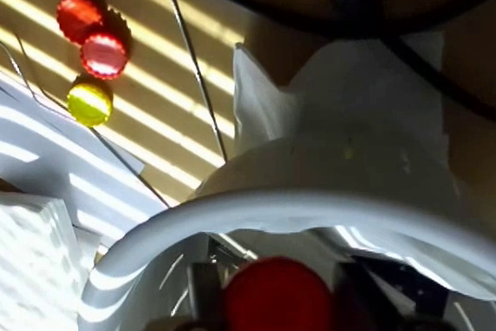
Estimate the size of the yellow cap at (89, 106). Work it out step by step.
Real size ≈ 3.2 cm
Opposite edges: (89, 81), (89, 126)
Size in the image = 126 - 81 = 45 px
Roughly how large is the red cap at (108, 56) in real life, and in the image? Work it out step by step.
Real size ≈ 3.1 cm
Opposite edges: (82, 44), (125, 65)
Size in the image = √((125 - 82)² + (65 - 44)²) = 48 px
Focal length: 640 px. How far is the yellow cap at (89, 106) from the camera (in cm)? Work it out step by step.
Depth = focal length × real size / size in the image = 640 × 3.2 / 45 = 45.5 cm
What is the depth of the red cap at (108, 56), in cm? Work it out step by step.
Depth = focal length × real size / size in the image = 640 × 3.1 / 48 = 41.3 cm
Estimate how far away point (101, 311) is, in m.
0.340
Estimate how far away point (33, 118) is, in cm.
47.1
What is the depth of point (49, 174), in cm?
49.9
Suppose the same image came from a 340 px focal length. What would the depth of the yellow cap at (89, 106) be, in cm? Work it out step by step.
Depth = focal length × real size / size in the image = 340 × 3.2 / 45 = 24.2 cm
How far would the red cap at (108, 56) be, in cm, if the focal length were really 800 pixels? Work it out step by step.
Depth = focal length × real size / size in the image = 800 × 3.1 / 48 = 51.7 cm
